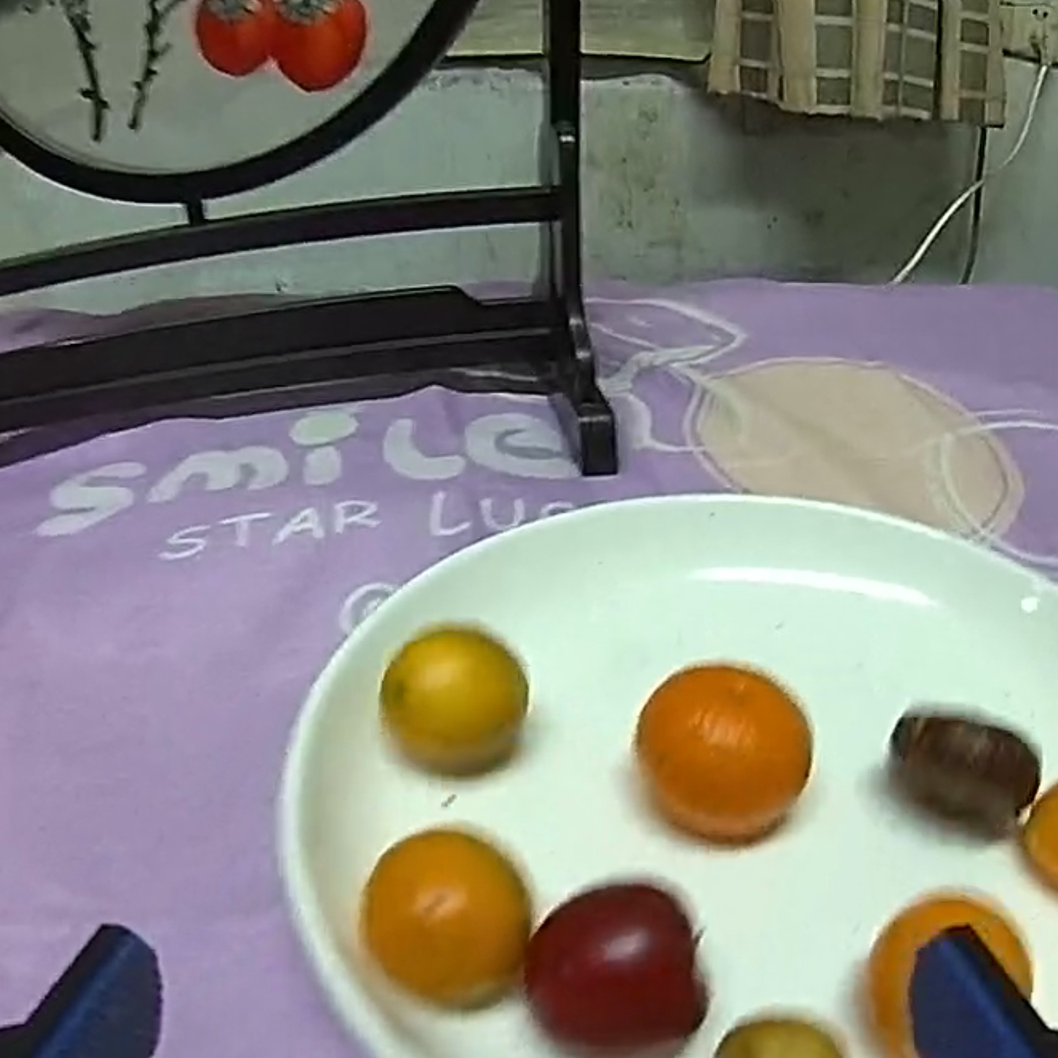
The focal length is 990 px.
If you had to point to where the white plate at (772, 556) is, would you point right or left of centre?
right

Turn the photo upside down with a half-turn. Is the yellow-green citrus then to the left or right of the dark brown fruit at (964, 767)?
right

If the camera had to dodge the dark brown fruit at (964, 767), which way should it dodge, right or left?
left

